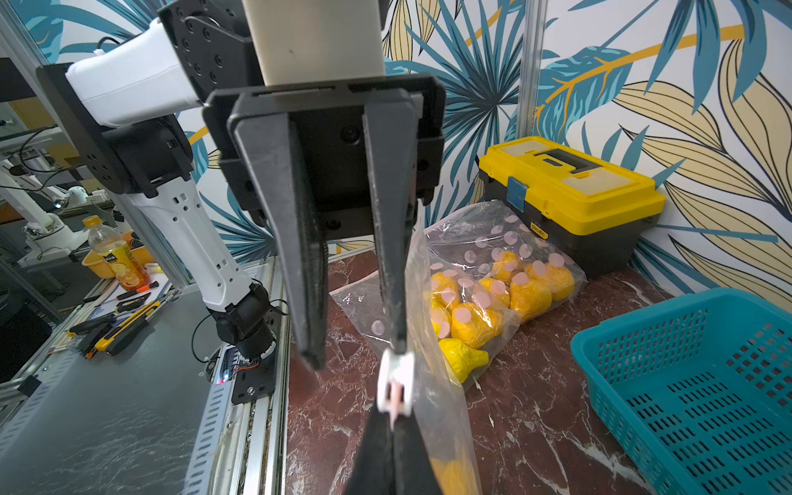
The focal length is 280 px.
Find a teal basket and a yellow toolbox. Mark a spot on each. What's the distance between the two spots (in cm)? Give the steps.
Teal basket: pixel (686, 365), depth ≈ 40.3 cm
Yellow toolbox: pixel (590, 205), depth ≈ 46.3 cm
Difference across the image ≈ 24.5 cm
Depth difference = 46.3 − 40.3 = 6.0 cm
Distance = √(difference across the image² + depth difference²) = √(24.5² + 6.0²) = 25.2 cm
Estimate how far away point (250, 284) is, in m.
0.471
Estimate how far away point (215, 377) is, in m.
0.526
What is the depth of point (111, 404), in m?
0.514
